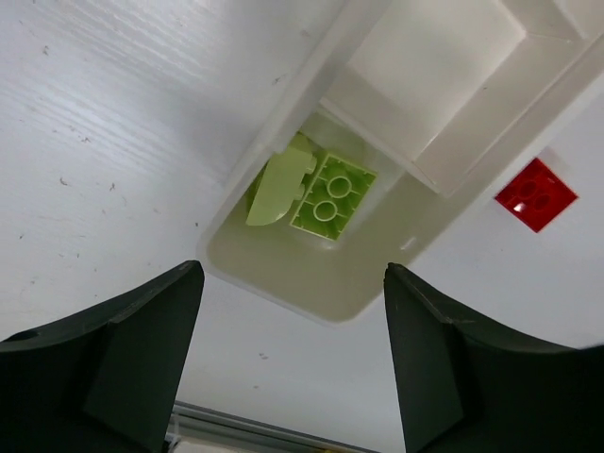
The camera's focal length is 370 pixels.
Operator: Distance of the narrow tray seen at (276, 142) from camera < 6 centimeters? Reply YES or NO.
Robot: NO
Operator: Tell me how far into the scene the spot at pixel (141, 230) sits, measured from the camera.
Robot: About 22.8 centimeters
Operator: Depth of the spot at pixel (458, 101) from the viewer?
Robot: About 20.1 centimeters
